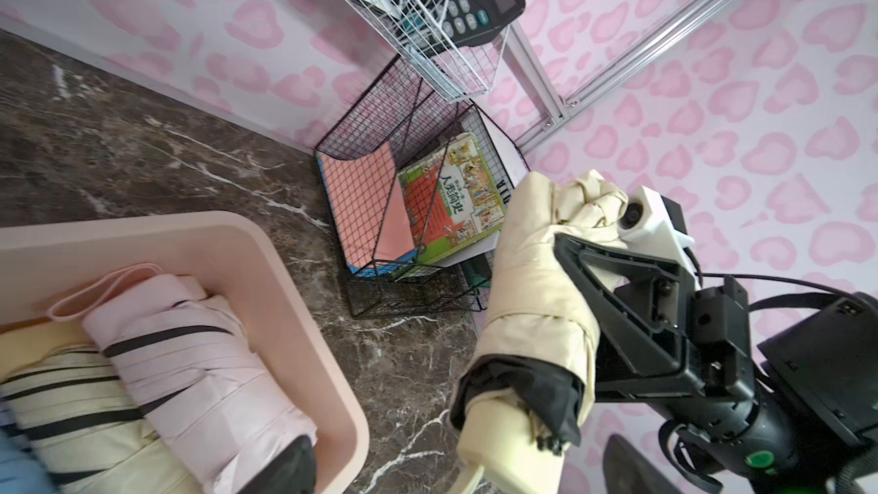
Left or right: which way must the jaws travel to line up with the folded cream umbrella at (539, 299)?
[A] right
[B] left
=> [A] right
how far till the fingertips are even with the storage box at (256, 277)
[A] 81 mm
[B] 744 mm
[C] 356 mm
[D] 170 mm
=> [D] 170 mm
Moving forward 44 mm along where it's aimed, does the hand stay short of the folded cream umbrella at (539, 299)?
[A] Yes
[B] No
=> [A] Yes
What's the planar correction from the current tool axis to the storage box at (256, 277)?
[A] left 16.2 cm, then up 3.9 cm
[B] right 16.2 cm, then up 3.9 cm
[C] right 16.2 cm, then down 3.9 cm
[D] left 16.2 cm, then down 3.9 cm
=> [D] left 16.2 cm, then down 3.9 cm
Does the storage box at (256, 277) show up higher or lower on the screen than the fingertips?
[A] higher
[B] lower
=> [A] higher
